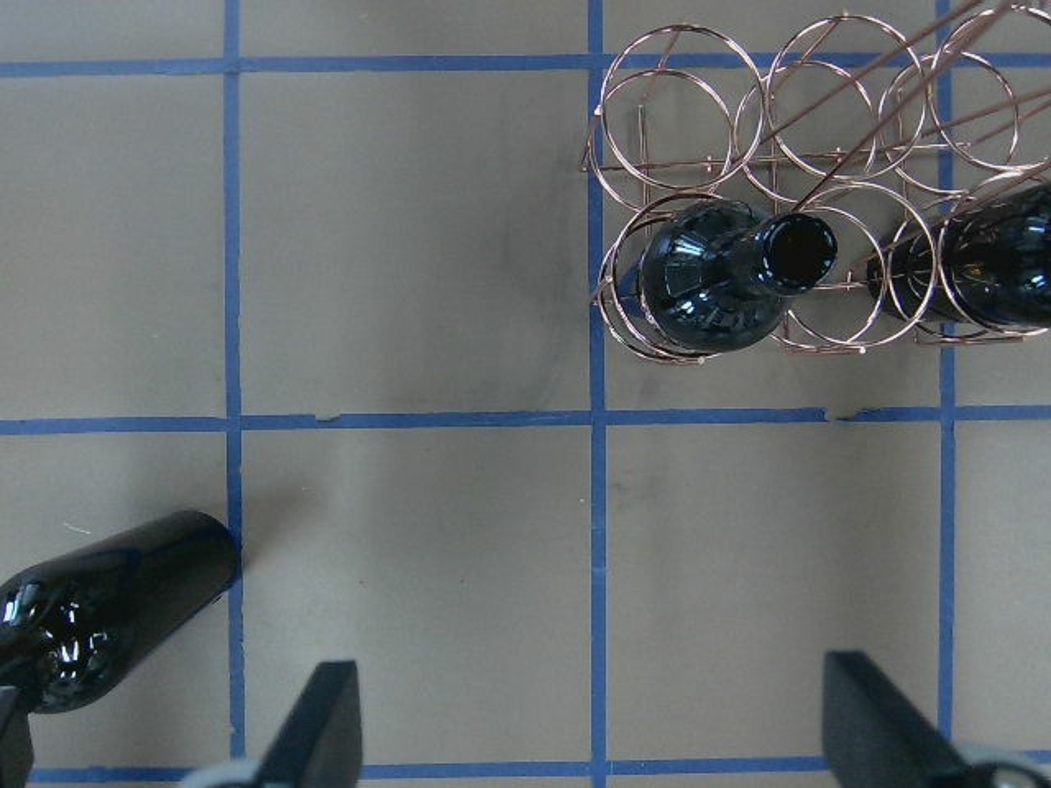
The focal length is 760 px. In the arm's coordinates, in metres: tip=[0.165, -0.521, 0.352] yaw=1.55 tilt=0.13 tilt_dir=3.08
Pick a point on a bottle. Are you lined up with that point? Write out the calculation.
Bottle: at (725, 270)
Going straight down, the gripper lands at: (547, 499)
Gap right in the picture ≈ 0.072 m
Gap up in the picture ≈ 0.117 m
Picture right, in the arm's axes = (cos(yaw), sin(yaw)) = (cos(1.55), sin(1.55)) = (0.021, 1.000)
Picture up, in the arm's axes = (-sin(yaw), cos(yaw)) = (-1.000, 0.021)
Move = gap right × picture right + gap up × picture up = 0.072 × (0.021, 1.000) + 0.117 × (-1.000, 0.021) = (-0.115, 0.074) m
New position = tip + move = (0.165, -0.521) + (-0.115, 0.074) = (0.050, -0.447) m
Length of the move = √((-0.115)² + 0.074²) = 0.137 m
Lined up (within 0.02 m)? 0.137 ≥ 0.02, so no
